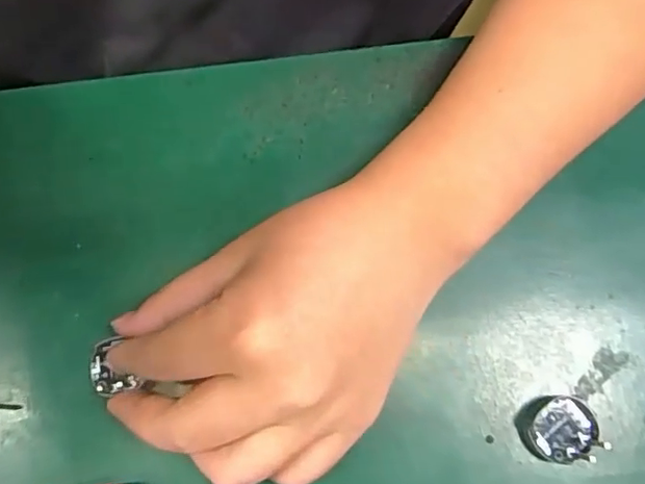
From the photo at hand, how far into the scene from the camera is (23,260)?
26.9cm

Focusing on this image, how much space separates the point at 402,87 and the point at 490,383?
15.0 centimetres

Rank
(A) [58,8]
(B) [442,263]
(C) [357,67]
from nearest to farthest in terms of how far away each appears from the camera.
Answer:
(B) [442,263]
(A) [58,8]
(C) [357,67]

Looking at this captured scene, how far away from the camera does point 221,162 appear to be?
0.29 meters

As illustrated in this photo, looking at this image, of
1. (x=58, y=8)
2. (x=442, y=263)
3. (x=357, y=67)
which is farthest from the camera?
(x=357, y=67)

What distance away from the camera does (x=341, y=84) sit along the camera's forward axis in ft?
0.99

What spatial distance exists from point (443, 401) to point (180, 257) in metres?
0.14

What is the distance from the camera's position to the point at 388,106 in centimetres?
29.3

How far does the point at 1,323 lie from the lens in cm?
26.1

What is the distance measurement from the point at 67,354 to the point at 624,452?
0.25 meters

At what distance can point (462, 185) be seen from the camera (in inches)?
9.00

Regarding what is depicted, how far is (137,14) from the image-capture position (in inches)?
10.96

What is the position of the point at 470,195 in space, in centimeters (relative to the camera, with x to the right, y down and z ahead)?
(5.8, -1.9, 23.1)

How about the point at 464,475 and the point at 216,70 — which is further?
the point at 216,70

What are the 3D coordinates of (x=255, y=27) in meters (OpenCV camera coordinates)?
(-0.036, -0.112, 0.296)

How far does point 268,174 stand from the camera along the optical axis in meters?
0.28

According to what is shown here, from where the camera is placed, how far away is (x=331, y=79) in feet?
1.00

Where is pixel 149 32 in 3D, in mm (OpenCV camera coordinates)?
(-91, -110, 294)

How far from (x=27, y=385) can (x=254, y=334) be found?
13.1 cm

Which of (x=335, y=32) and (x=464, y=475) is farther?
(x=335, y=32)

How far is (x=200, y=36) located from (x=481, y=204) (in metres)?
0.17

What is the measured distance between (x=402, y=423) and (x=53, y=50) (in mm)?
253

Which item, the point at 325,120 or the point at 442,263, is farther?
the point at 325,120
